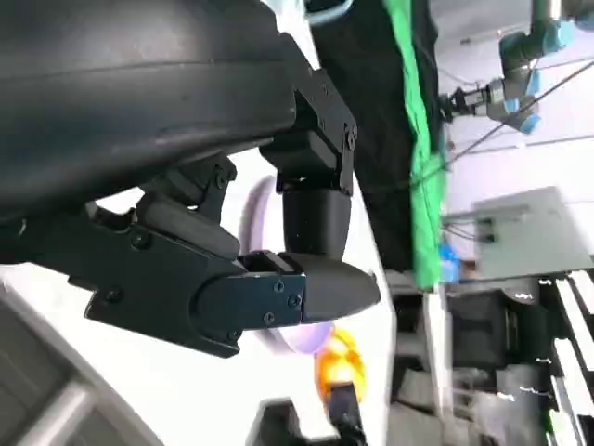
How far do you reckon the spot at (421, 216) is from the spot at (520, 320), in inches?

56.6 in.

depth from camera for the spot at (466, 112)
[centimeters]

131.8 cm.

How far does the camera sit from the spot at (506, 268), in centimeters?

138.8 cm.

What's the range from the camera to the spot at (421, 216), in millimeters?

1013 mm.

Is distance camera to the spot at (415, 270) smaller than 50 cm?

No.

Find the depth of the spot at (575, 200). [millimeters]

2088 mm.

